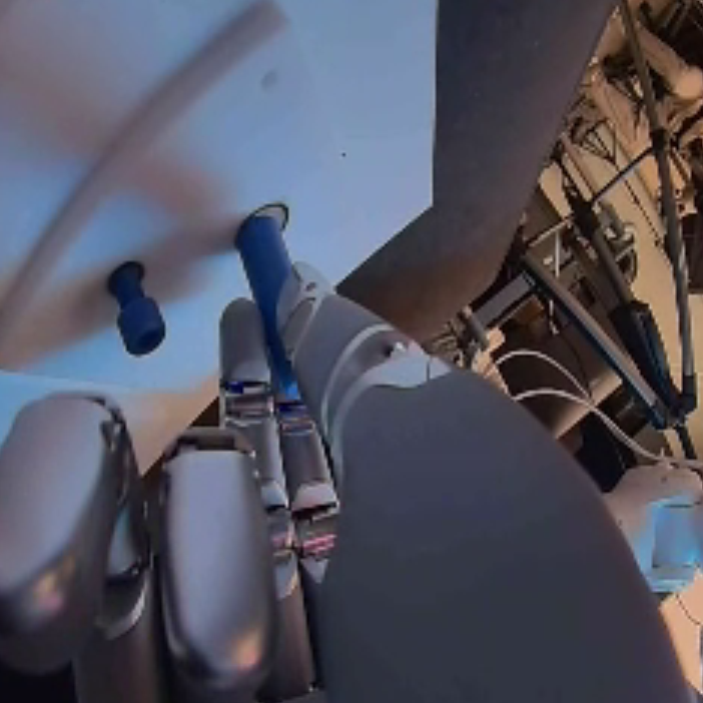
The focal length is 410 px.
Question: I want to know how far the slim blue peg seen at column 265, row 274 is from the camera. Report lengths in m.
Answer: 0.138 metres

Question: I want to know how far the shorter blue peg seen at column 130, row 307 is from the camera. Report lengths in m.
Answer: 0.110 metres

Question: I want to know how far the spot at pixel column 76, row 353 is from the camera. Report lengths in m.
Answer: 0.125 metres

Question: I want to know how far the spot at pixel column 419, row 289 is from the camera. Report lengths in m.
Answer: 0.390 metres

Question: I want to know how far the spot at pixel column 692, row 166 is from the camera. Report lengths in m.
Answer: 1.953 metres

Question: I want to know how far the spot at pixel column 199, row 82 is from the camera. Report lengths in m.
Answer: 0.090 metres

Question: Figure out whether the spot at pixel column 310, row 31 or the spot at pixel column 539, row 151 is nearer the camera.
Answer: the spot at pixel column 310, row 31

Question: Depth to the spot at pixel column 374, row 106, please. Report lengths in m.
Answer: 0.143 metres

